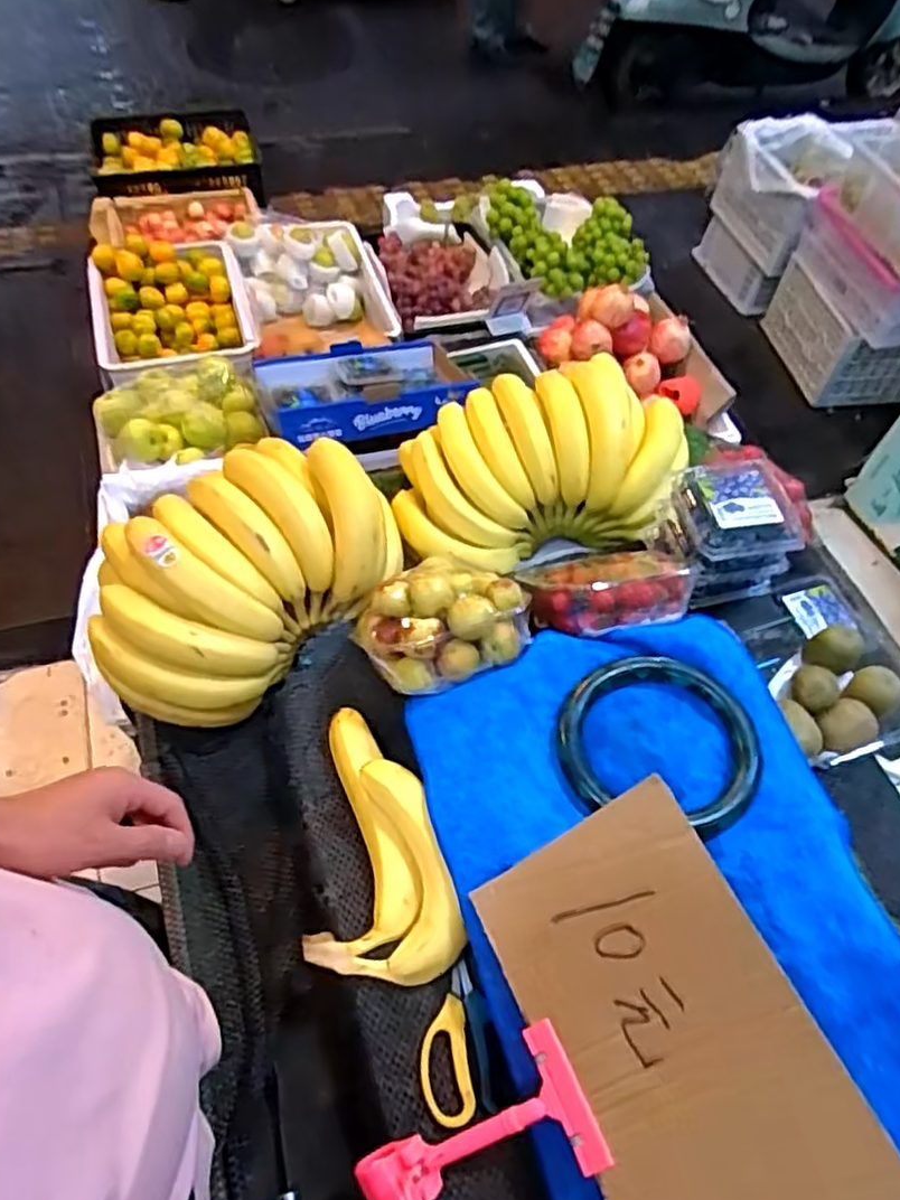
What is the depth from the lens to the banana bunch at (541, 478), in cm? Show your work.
Edges: (392, 504), (688, 439)
Physical size across the line of sight ≈ 32.8 cm
Size in the image = √((688 − 392)² + (504 − 439)²) = 303 px
Focal length ≈ 750 px
Distance from the camera = focal length × physical size ÷ size in the image = 750 × 32.8 ÷ 303 = 81.2 cm
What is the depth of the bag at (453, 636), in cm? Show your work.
Edges: (354, 634), (529, 634)
Physical size across the line of sight ≈ 14.5 cm
Size in the image = 529 − 354 = 175 px
Distance from the camera = focal length × physical size ÷ size in the image = 750 × 14.5 ÷ 175 = 62.1 cm
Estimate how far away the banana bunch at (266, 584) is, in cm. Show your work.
Edges: (102, 677), (369, 477)
Physical size across the line of sight ≈ 31.7 cm
Size in the image = √((369 − 102)² + (677 − 477)²) = 334 px
Distance from the camera = focal length × physical size ÷ size in the image = 750 × 31.7 ÷ 334 = 71.2 cm
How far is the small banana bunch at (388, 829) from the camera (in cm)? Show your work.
Edges: (360, 713), (330, 972)
Physical size across the line of sight ≈ 20.5 cm
Size in the image = √((360 − 330)² + (972 − 713)²) = 261 px
Distance from the camera = focal length × physical size ÷ size in the image = 750 × 20.5 ÷ 261 = 58.9 cm
